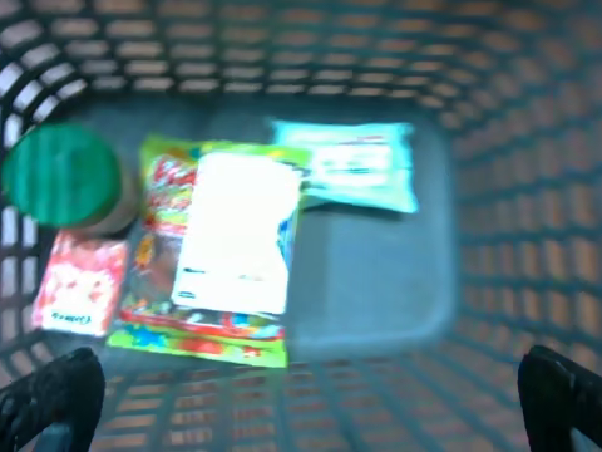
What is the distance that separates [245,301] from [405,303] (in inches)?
5.83

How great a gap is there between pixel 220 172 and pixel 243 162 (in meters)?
0.020

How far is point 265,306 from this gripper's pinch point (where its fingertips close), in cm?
22.3

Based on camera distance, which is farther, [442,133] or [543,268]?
[442,133]

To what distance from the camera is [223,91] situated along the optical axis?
34.2 cm

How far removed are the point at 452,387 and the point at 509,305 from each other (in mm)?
79

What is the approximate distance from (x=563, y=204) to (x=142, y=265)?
0.303 metres

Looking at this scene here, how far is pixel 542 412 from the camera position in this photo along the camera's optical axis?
0.082 metres

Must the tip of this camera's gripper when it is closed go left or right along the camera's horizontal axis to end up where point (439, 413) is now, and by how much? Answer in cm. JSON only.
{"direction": "right", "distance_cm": 8.5}

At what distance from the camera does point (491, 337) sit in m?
0.320

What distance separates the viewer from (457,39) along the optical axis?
0.288 m

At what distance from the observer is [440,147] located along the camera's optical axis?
384mm

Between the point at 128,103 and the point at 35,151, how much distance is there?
11.0 centimetres

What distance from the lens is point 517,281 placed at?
303 millimetres

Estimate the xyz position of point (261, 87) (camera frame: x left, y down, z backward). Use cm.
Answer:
(3.2, -11.4, -33.7)

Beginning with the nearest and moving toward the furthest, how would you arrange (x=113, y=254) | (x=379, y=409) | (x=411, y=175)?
(x=379, y=409) → (x=113, y=254) → (x=411, y=175)

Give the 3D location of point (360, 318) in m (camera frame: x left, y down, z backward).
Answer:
(-0.053, 0.082, -0.360)

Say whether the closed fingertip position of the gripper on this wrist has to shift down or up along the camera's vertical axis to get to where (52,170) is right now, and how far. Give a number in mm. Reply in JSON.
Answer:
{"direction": "up", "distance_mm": 69}

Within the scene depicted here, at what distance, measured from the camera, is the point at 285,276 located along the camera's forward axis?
1.040 feet

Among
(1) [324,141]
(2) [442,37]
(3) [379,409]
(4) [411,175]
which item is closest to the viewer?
(3) [379,409]

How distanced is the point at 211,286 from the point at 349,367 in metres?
0.128

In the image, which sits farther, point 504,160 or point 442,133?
point 442,133

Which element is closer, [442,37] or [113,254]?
[442,37]

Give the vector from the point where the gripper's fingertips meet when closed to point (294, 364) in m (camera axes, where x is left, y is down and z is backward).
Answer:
(0.007, 0.080, -0.240)

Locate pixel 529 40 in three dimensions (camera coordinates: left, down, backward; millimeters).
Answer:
(-155, -125, -268)

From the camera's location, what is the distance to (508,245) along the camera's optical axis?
0.314 metres

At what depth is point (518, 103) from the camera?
0.295 m
